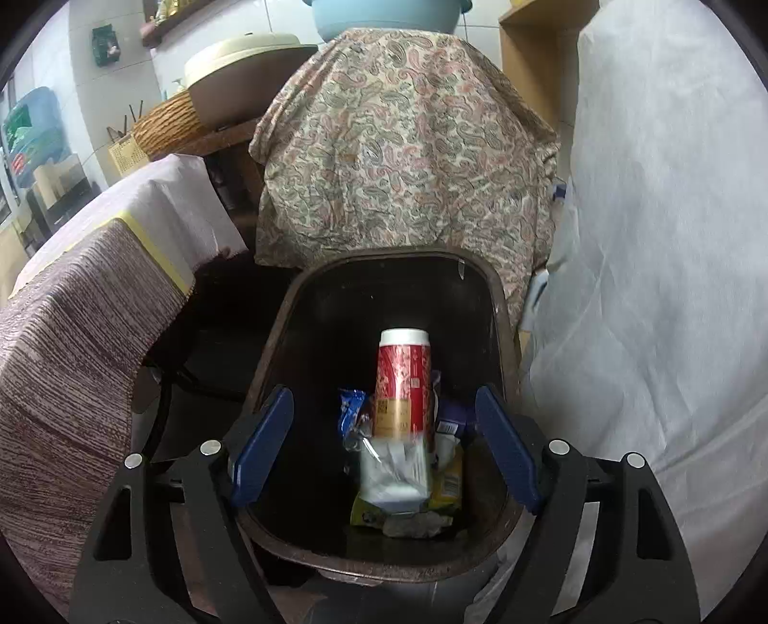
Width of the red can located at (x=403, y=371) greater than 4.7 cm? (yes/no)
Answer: yes
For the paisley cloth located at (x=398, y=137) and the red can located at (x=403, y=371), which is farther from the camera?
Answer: paisley cloth
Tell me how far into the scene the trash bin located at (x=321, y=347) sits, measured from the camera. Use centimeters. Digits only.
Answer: 33.0
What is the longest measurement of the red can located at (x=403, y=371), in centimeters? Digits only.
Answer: 12.9
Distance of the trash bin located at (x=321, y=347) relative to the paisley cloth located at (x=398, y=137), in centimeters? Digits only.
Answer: 34.0
